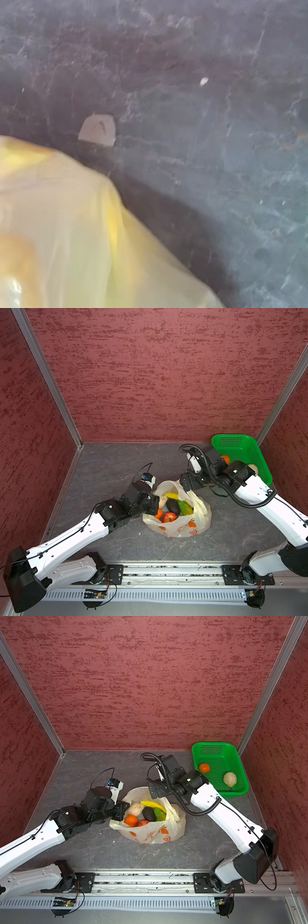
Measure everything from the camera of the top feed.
200 millimetres: is point (278, 41) farther than that from the camera? Answer: Yes
Estimate the camera's range to point (269, 19). Answer: 381 millimetres
What's the straight distance from the small pale scrap at pixel (97, 129) over to point (146, 182)? Answer: 63 millimetres
dist point (269, 19) to point (131, 117)? Answer: 154 millimetres
